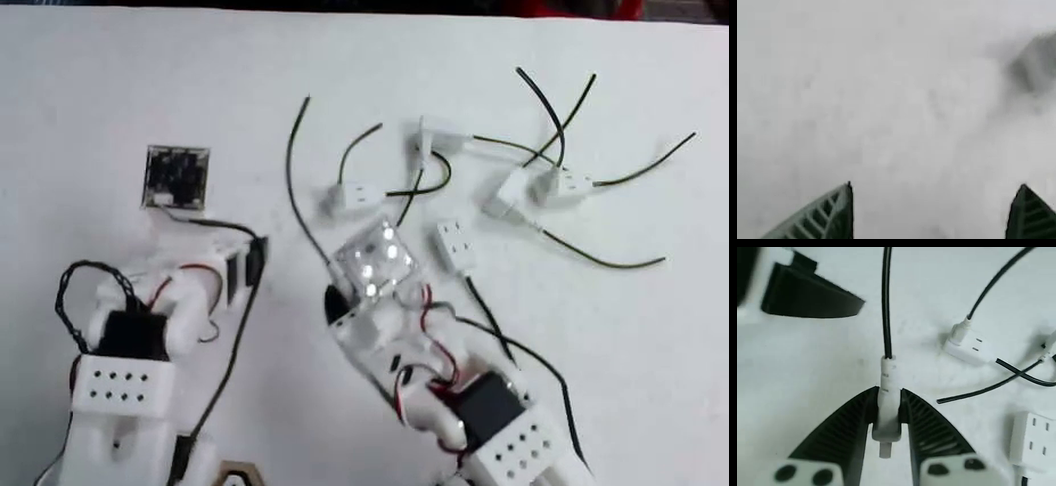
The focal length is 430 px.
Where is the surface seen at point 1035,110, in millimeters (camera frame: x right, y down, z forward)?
(77, -5, 244)

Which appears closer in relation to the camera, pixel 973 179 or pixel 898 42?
pixel 973 179

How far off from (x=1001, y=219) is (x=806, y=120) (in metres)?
0.116

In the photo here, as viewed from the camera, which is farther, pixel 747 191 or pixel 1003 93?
pixel 1003 93

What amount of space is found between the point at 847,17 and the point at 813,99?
0.054 meters

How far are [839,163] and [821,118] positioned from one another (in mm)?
28

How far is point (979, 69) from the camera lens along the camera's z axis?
0.820ft

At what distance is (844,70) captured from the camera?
0.246m

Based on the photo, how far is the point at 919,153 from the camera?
0.234 meters

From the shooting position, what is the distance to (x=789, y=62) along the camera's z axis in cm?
24.7

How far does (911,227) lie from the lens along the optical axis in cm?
22.2

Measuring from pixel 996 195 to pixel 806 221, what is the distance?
0.143m

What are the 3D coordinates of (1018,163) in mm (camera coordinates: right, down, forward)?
(65, 24, 235)

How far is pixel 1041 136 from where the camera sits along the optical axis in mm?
240

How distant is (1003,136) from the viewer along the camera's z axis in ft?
0.784

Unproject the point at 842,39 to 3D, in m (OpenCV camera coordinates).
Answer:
(-0.032, -0.047, 0.252)

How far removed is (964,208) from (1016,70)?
0.281 ft

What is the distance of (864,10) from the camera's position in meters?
0.258

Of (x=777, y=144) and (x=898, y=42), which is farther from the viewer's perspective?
(x=898, y=42)

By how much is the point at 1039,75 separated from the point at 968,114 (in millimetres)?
43

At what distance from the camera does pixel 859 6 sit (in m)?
0.258
